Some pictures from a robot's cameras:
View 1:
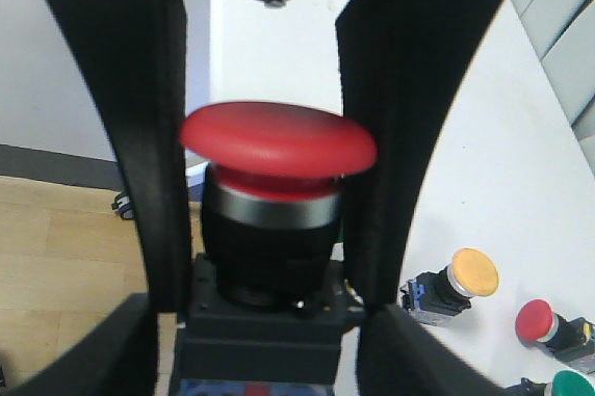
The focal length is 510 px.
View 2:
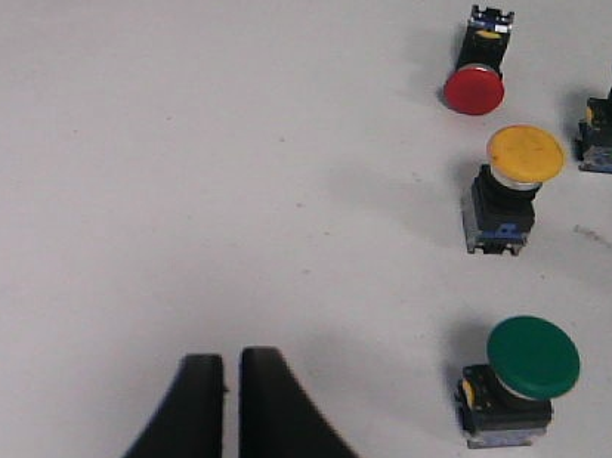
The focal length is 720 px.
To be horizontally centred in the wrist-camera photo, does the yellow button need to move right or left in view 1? Left
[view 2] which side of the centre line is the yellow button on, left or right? Right
